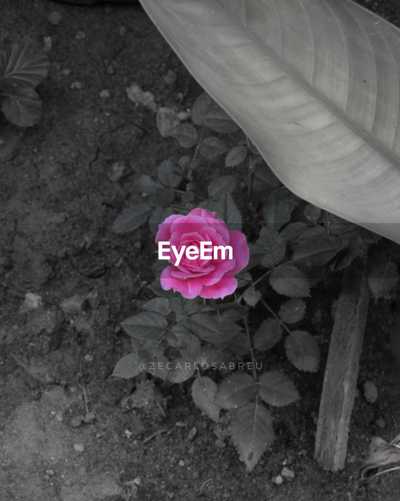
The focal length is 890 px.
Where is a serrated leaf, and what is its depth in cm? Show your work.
Pixel: (252, 433)
Edge pixels: (249, 471), (254, 402)
Size in pixels = sqrt((254 - 249)^2 + (471 - 402)^2) = 69 px
Actual size: about 5.6 cm
Depth = focal length * actual size / size in pixels = 890 * 5.6 / 69 = 72.2 cm
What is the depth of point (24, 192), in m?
0.860
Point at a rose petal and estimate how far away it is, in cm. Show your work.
Pixel: (238, 250)
Edge pixels: (236, 230), (240, 270)
Size in pixels = sqrt((240 - 236)^2 + (270 - 230)^2) = 40 px
Actual size: about 3.1 cm
Depth = focal length * actual size / size in pixels = 890 * 3.1 / 40 = 69.0 cm
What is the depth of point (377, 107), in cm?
63.1
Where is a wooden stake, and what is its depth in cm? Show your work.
Pixel: (342, 369)
Edge pixels: (327, 468), (357, 259)
Size in pixels = sqrt((357 - 327)^2 + (468 - 259)^2) = 211 px
Actual size: about 18.0 cm
Depth = focal length * actual size / size in pixels = 890 * 18.0 / 211 = 75.9 cm
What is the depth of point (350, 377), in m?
0.755
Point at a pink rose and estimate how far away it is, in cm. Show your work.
Pixel: (197, 267)
Edge pixels: (176, 214), (226, 294)
Size in pixels = sqrt((226 - 176)^2 + (294 - 214)^2) = 94 px
Actual size: about 6.8 cm
Depth = focal length * actual size / size in pixels = 890 * 6.8 / 94 = 64.4 cm
